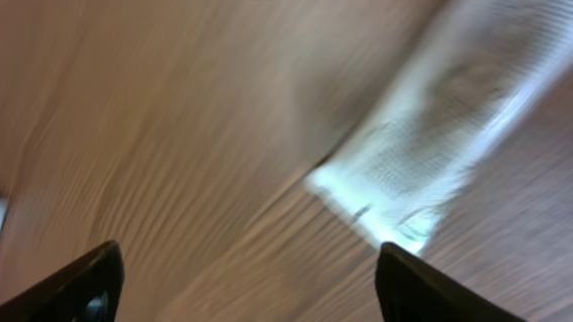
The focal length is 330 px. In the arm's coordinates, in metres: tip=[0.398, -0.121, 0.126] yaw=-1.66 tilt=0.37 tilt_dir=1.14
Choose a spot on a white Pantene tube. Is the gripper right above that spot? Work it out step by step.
White Pantene tube: pixel (488, 60)
Spot straight below the gripper: (317, 137)
Offset right in the image ≈ 0.085 m
Offset up in the image ≈ 0.051 m
Image right, in the arm's axes = (cos(yaw), sin(yaw)) = (cos(-1.66), sin(-1.66)) = (-0.089, -0.996)
Image up, in the arm's axes = (-sin(yaw), cos(yaw)) = (0.996, -0.089)
Move = offset right × image right + offset up × image up = 0.085 × (-0.089, -0.996) + 0.051 × (0.996, -0.089) = (0.043, -0.089) m
New position = tip + move = (0.398, -0.121) + (0.043, -0.089) = (0.441, -0.210) m
Length of the move = √(0.043² + (-0.089)²) = 0.099 m
Lined up (within 0.02 m)? 0.099 ≥ 0.02, so no
